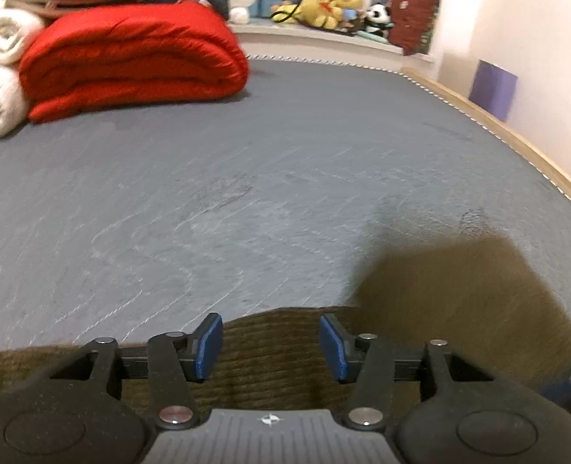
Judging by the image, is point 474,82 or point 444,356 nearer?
point 444,356

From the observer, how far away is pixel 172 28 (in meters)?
0.566

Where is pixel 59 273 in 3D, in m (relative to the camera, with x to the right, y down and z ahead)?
(-0.255, 0.046, 0.294)

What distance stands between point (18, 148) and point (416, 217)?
807 mm

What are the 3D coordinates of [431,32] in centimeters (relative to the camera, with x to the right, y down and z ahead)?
(70.9, -96.0, 120.2)

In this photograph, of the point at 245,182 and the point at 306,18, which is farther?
the point at 306,18

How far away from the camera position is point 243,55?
70.3cm

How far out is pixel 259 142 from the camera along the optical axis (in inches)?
23.19

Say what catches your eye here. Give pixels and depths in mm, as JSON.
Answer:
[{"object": "grey bed", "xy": [239, 170], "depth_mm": 502}, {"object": "purple box", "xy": [494, 88], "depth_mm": 1051}, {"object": "folded red quilt", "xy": [130, 58], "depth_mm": 590}]

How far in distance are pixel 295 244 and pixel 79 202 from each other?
1.035 ft

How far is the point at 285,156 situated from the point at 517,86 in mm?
1286

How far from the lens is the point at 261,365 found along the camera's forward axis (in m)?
0.224

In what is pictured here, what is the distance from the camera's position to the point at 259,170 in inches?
20.03

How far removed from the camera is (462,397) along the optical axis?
0.192 feet

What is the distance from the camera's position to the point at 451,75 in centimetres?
134.6

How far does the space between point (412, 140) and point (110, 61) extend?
73.7 cm

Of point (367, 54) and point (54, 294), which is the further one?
point (367, 54)

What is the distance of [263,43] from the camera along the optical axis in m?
1.149
